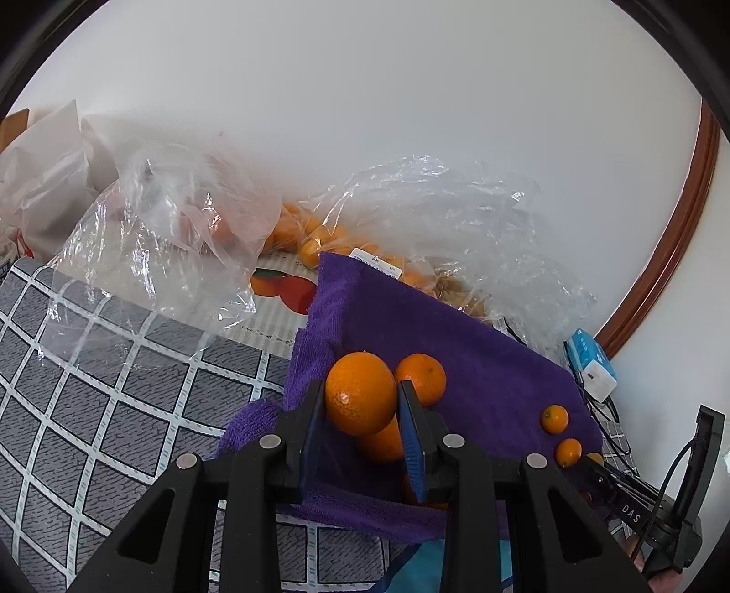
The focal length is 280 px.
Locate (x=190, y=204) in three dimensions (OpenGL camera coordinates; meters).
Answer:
(-0.136, 0.090, -0.181)

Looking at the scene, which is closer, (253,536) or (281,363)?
(253,536)

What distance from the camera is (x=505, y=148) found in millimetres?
298

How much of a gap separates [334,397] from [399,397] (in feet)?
0.086

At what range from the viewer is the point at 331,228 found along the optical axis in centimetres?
28.7

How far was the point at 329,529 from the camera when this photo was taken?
11.7 centimetres

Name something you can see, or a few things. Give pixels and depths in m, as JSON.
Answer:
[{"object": "round orange", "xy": [360, 393], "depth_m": 0.100}, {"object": "purple towel", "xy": [461, 347], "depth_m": 0.279}]

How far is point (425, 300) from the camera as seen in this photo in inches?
10.59

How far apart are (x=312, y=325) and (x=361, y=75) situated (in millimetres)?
306

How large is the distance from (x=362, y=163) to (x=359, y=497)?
0.346m

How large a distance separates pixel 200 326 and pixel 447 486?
0.170m

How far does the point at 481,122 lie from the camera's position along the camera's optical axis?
27.9 centimetres

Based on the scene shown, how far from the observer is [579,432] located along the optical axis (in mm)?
240

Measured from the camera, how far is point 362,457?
15.0cm

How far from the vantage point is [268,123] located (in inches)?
10.94

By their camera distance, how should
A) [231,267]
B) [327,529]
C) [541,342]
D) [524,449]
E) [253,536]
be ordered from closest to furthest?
[253,536] < [327,529] < [231,267] < [524,449] < [541,342]

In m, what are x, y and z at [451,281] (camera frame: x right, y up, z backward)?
(0.113, 0.044, -0.336)

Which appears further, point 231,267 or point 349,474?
point 231,267
